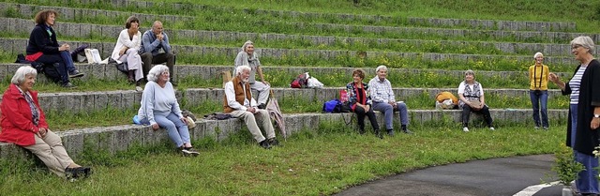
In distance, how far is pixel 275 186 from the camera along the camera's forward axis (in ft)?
27.0

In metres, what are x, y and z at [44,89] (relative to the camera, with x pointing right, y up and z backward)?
(-3.75, 0.12, -11.02)

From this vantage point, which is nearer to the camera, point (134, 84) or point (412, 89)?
point (134, 84)

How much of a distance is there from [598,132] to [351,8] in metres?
16.9

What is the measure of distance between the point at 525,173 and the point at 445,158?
4.17 feet

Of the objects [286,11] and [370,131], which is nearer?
[370,131]

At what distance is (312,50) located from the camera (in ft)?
56.8

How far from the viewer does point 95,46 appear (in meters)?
13.7

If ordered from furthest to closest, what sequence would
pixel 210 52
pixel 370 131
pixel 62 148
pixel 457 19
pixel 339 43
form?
pixel 457 19 → pixel 339 43 → pixel 210 52 → pixel 370 131 → pixel 62 148

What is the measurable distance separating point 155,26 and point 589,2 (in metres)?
20.8

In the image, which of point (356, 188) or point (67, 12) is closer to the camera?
point (356, 188)

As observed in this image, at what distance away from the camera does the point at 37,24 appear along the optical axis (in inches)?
454

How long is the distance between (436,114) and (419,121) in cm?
42

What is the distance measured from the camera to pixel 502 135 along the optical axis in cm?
1347

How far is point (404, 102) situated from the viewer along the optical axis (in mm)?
14414

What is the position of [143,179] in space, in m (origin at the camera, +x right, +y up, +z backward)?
(-1.65, -0.86, -7.91)

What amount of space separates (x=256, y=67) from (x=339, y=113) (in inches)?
67.0

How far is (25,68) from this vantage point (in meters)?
8.36

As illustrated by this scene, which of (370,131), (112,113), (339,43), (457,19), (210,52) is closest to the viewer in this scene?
(112,113)

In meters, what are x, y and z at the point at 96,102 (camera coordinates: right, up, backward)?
(-2.90, -0.07, -10.65)

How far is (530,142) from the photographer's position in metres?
12.8

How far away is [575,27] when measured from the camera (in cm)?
2328

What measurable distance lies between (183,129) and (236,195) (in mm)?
2694
